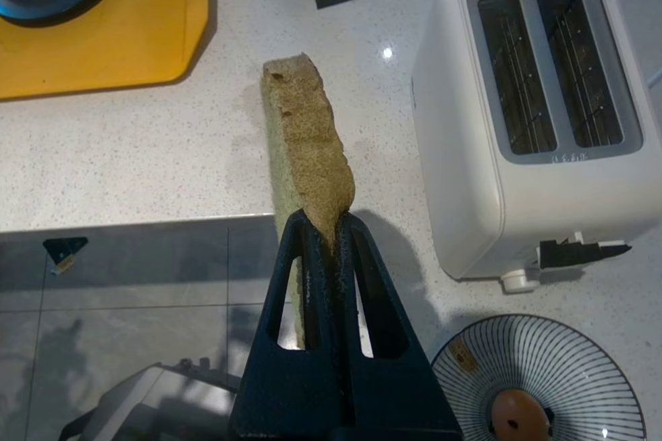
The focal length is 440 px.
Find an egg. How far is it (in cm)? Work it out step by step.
Position in the image: (521, 417)
Endpoints: (498, 440), (544, 412)
Apparent size = √((544 - 498)² + (440 - 412)²) = 54 px
Physical size ≈ 4.4 cm
Distance = focal length × physical size / apparent size = 440 × 4.4 / 54 = 35.9 cm
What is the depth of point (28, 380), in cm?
129.5
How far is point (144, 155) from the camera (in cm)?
50.2
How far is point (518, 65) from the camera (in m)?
0.31
